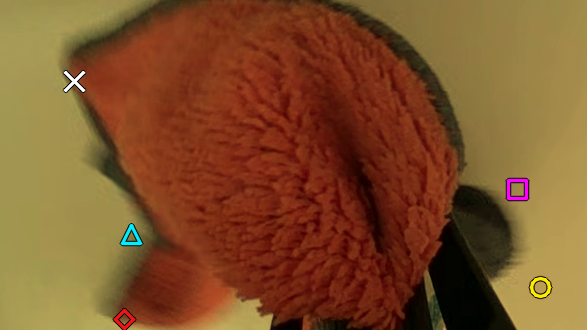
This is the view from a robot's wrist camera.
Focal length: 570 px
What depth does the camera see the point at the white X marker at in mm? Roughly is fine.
~213 mm
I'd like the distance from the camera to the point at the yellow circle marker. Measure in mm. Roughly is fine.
~223 mm
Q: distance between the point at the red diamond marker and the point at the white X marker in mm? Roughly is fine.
~101 mm
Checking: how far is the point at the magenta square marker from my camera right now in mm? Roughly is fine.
~215 mm
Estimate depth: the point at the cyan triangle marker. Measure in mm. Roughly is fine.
~232 mm
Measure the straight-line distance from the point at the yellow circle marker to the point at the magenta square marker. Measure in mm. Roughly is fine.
~43 mm
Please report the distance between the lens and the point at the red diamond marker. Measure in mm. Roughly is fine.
~241 mm
